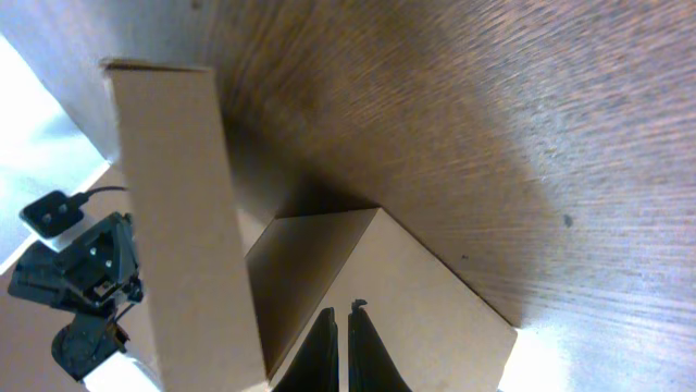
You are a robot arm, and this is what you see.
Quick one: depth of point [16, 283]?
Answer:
Somewhere near 0.419 metres.
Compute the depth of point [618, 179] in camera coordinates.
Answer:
It's roughly 0.090 metres from the lens.
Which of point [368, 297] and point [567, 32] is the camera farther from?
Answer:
The farther one is point [368, 297].
